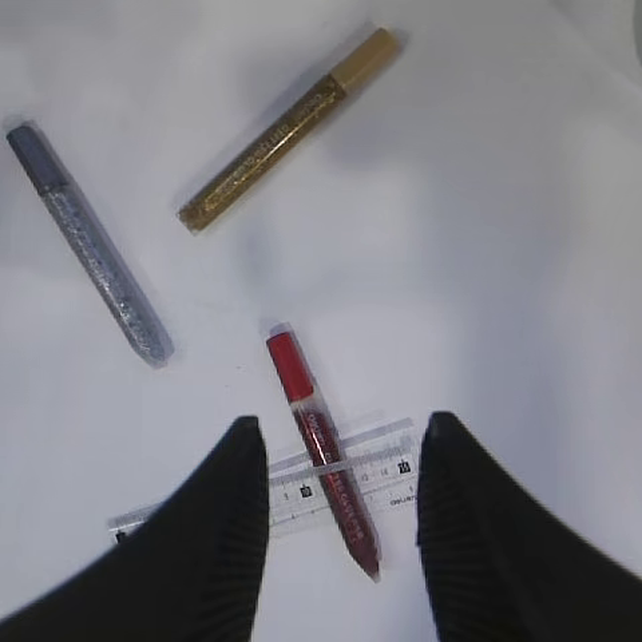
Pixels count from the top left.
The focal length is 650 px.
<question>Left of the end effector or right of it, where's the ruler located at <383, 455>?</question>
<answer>In the photo, the ruler located at <383, 455> is found to the right of the gripper.</answer>
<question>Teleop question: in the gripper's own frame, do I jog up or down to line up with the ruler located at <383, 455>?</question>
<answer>To aim directly at the ruler located at <383, 455>, the end effector must shift, in its own frame, down.</answer>
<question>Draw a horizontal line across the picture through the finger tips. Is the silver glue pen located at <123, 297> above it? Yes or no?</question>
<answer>Yes.</answer>
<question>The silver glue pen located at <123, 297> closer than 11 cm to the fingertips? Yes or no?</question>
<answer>no</answer>
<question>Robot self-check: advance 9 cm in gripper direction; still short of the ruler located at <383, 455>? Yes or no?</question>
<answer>yes</answer>
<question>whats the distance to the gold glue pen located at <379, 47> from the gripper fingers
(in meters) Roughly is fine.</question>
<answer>The gap from the gripper tips to the gold glue pen located at <379, 47> is around 0.23 m.</answer>
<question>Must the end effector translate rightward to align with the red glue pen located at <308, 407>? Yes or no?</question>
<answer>no</answer>
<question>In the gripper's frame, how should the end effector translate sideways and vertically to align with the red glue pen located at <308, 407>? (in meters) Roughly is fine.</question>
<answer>To line the gripper up with the red glue pen located at <308, 407> in its own frame, it should move 0.01 m to the left and 0.11 m down.</answer>
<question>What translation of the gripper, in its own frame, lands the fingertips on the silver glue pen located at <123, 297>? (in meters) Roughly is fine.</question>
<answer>Measured from the fingertips in the gripper's own frame, the silver glue pen located at <123, 297> lies 0.10 m to the left, 0.06 m down and 0.19 m forward.</answer>
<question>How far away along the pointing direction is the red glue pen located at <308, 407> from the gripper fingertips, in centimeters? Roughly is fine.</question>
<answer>To be level with the red glue pen located at <308, 407>, the gripper must still advance 17 cm.</answer>
